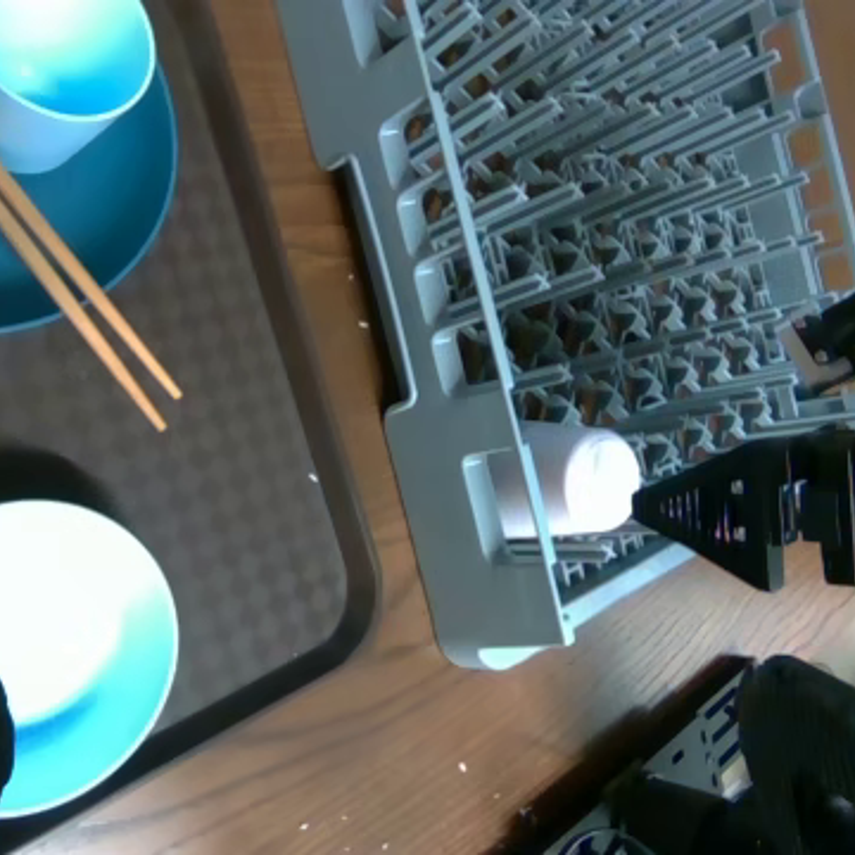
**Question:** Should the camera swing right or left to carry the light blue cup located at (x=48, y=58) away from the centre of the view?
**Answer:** right

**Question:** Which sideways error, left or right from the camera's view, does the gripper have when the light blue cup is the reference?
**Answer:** right

